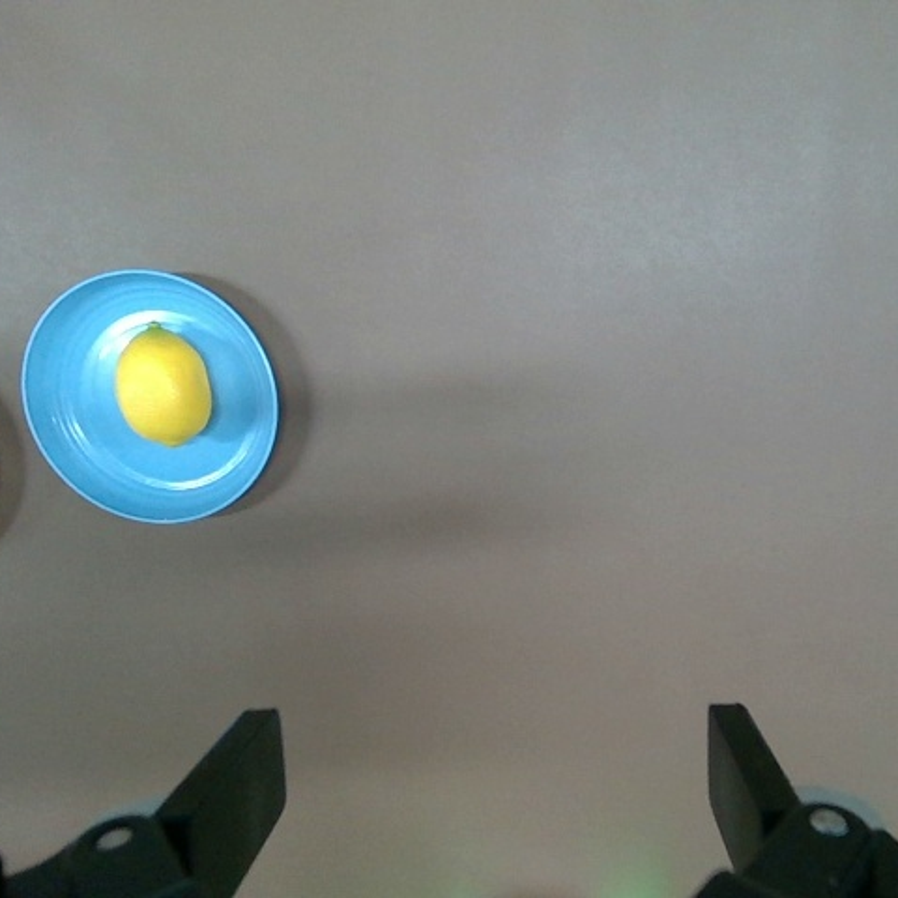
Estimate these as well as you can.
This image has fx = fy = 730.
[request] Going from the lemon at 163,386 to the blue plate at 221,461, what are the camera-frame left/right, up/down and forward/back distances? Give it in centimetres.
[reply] right by 1.5 cm, down by 5.4 cm, forward by 6.1 cm
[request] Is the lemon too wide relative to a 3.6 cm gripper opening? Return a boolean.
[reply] true
